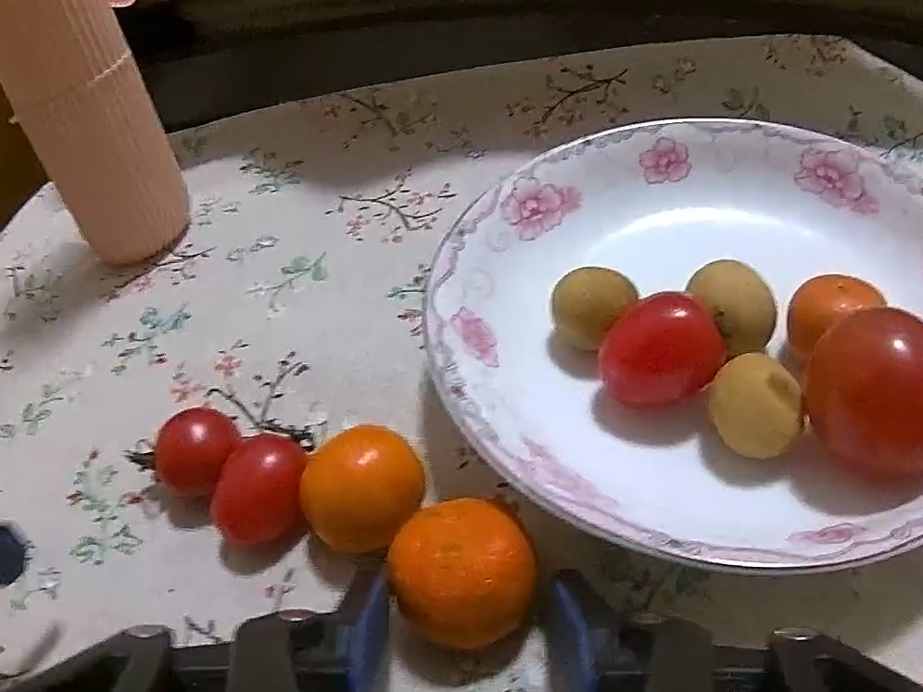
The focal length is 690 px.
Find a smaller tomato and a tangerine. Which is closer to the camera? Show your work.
Smaller tomato: at (660, 346), depth ≈ 17.9 cm
Tangerine: at (461, 572), depth ≈ 15.4 cm
Comparison: 15.4 < 17.9
Closer: tangerine
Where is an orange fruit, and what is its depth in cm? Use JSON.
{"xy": [361, 474], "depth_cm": 17.8}
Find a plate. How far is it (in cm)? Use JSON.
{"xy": [700, 550], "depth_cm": 13.7}
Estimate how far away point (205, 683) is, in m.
0.09
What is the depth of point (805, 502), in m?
0.16
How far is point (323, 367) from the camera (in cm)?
24.0
